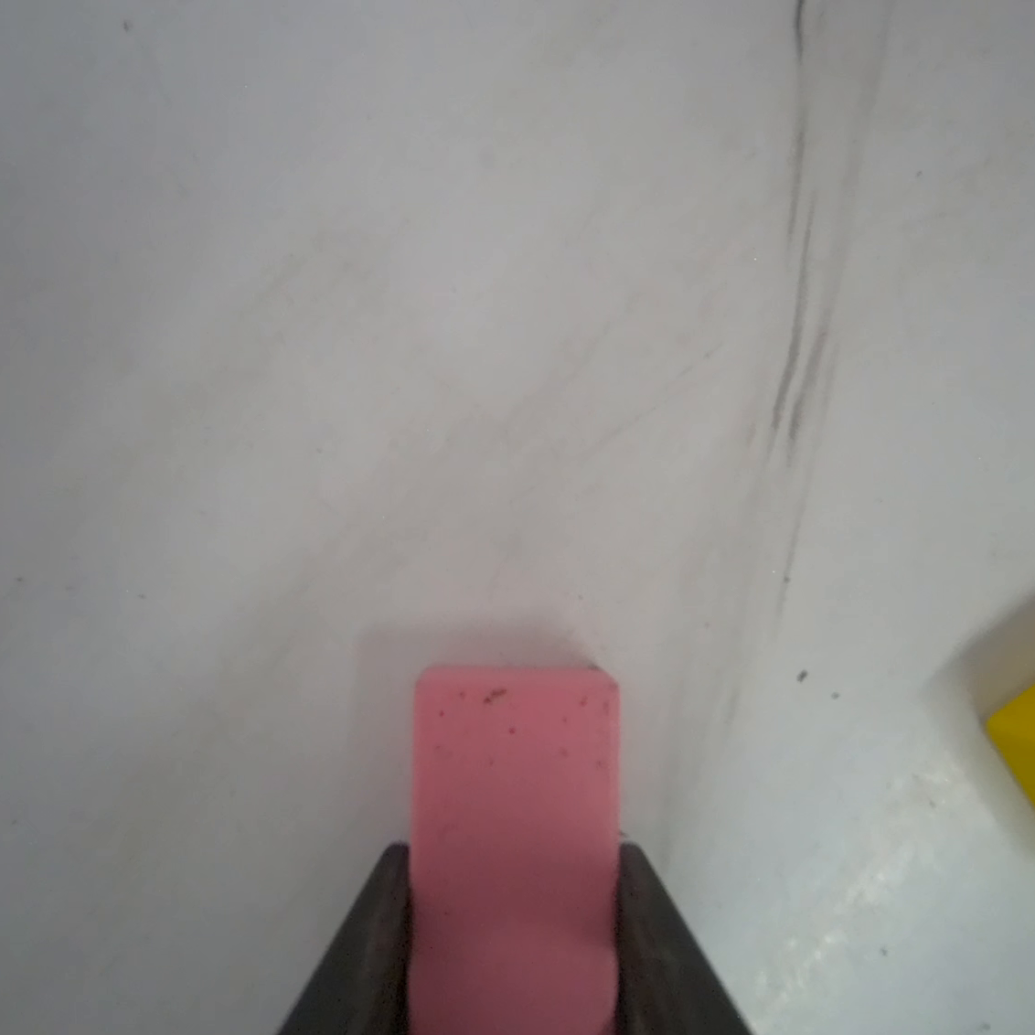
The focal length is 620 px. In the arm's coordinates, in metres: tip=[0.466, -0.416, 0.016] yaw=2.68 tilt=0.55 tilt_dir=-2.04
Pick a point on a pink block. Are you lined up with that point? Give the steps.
Pink block: pixel (513, 980)
Spot straight below the gripper: (515, 883)
Error right in the image ≈ 0.000 m
Error up in the image ≈ -0.008 m
Image right, in the arm's axes = (cos(yaw), sin(yaw)) = (cos(2.68), sin(2.68)) = (-0.895, 0.445)
Image up, in the arm's axes = (-sin(yaw), cos(yaw)) = (-0.445, -0.895)
Move = error right × image right + error up × image up = 0.000 × (-0.895, 0.445) + (-0.008) × (-0.445, -0.895) = (0.004, 0.007) m
Goal = tip + move = (0.466, -0.416) + (0.004, 0.007) = (0.470, -0.409) m
Distance to move = √(0.004² + 0.007²) = 0.008 m
Lined up (within 0.02 m)? 0.008 < 0.02, so yes
